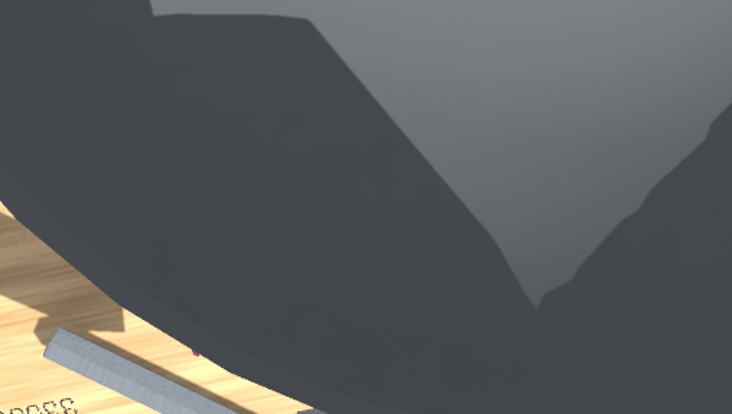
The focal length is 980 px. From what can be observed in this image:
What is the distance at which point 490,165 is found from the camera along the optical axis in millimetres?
134

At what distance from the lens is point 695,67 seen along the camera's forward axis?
135 millimetres

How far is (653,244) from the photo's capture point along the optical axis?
0.413 feet

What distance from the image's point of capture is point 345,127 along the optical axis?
0.133 m

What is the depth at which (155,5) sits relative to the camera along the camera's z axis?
12.7cm

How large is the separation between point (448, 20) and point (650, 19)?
0.092ft

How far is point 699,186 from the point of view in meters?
0.128

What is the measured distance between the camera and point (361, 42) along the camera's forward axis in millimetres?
138

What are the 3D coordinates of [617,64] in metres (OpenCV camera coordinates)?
(0.035, -0.020, 0.138)

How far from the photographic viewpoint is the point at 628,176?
13.2 cm

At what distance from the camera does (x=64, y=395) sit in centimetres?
17.3

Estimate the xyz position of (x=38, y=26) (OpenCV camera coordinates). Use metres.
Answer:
(-0.037, -0.020, 0.116)

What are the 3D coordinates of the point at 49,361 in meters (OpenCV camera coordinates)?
(-0.054, 0.027, 0.171)
